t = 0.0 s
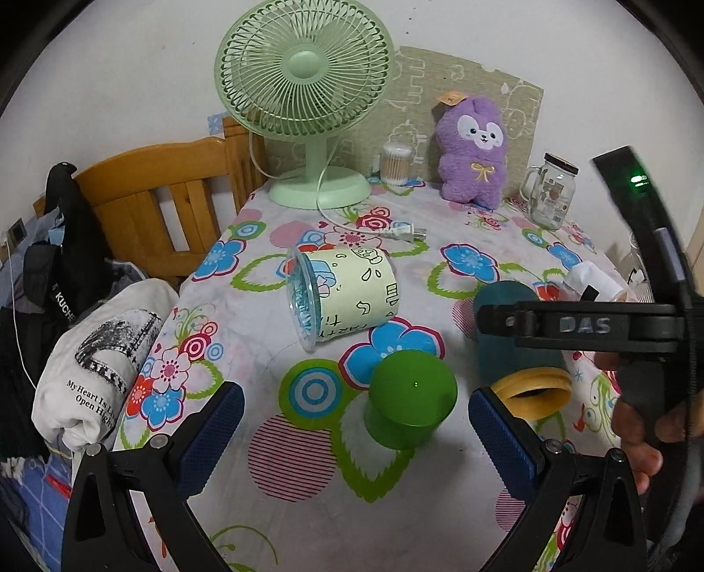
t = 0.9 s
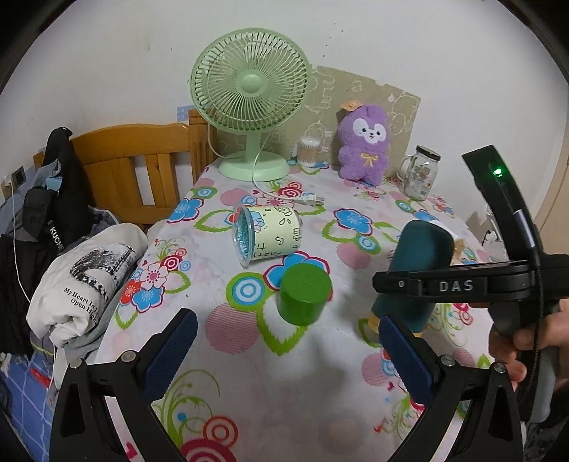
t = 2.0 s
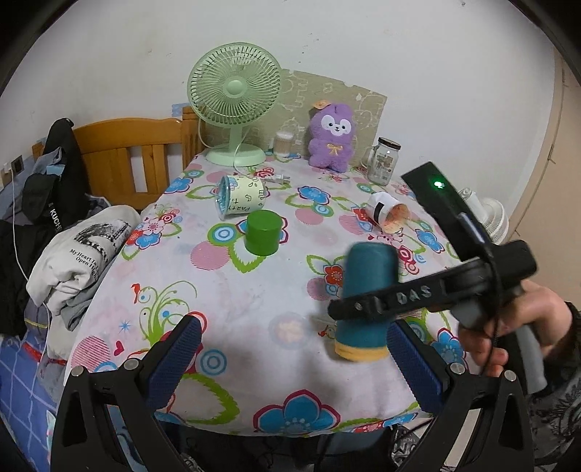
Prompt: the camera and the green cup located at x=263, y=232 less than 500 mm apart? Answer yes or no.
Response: Yes

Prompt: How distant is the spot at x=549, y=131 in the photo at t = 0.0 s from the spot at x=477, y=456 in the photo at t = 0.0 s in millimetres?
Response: Approx. 647 mm

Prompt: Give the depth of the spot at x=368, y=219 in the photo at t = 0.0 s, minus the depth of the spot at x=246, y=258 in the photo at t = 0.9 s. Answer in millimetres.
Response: 91 mm

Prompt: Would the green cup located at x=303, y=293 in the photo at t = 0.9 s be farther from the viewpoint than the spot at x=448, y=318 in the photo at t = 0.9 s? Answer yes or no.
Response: No

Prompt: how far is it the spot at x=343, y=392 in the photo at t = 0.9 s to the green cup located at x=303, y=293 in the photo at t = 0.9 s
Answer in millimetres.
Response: Approx. 106 mm

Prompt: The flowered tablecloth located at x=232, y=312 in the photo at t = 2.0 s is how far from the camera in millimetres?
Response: Approx. 240 mm

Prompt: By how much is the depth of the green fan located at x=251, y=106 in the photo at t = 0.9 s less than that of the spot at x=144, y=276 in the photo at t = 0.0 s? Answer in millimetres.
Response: 281 mm

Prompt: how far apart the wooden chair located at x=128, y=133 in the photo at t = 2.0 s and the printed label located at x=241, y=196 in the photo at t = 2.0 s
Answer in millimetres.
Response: Approx. 603 mm

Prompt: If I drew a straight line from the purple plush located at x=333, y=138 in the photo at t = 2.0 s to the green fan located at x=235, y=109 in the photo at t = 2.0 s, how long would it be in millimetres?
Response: Approx. 294 mm

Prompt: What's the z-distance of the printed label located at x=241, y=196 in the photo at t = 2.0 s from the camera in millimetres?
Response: Approx. 339 mm

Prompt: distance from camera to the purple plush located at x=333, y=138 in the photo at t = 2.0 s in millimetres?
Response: Approx. 577 mm

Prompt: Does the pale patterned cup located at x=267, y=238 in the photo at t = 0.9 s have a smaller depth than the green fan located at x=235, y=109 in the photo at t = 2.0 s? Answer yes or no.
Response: Yes

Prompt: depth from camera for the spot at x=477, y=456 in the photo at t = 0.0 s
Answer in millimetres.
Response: Approx. 151 mm

